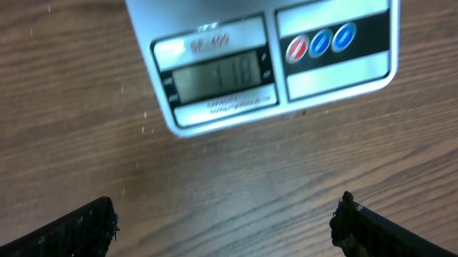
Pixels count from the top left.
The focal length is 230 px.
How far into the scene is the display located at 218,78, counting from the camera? 143 mm.
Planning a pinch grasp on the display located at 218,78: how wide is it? 21 mm.
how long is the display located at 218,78 52 mm.
